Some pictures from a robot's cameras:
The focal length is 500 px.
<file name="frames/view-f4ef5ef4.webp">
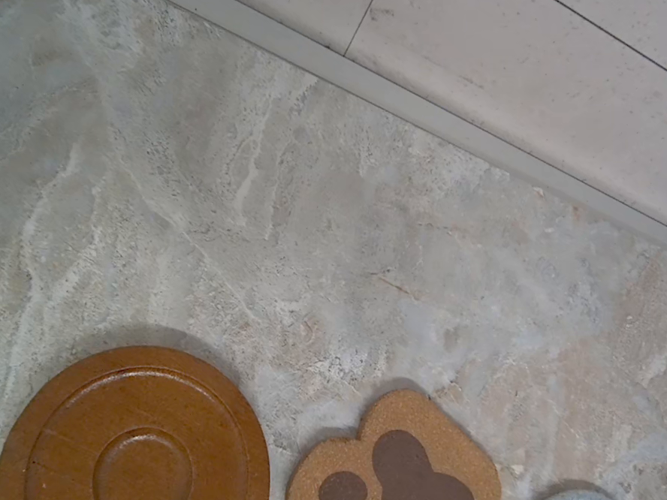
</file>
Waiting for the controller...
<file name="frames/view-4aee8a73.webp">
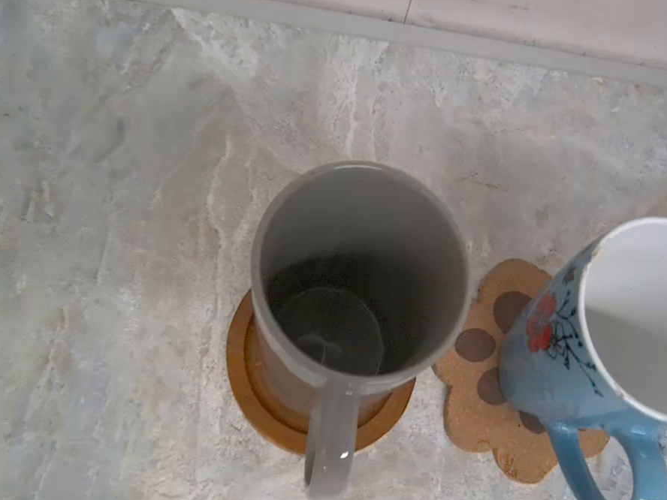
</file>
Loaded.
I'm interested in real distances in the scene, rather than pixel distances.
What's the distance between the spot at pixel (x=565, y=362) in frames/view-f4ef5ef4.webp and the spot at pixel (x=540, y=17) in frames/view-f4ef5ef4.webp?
Looks like 185 mm.
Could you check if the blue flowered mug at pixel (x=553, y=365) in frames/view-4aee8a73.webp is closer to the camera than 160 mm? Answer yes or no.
no
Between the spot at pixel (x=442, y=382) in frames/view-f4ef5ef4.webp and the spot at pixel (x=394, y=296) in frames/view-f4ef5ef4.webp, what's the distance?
About 53 mm.
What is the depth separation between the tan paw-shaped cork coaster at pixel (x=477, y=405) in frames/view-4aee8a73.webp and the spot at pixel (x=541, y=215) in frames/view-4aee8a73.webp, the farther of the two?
Depth difference is 62 mm.
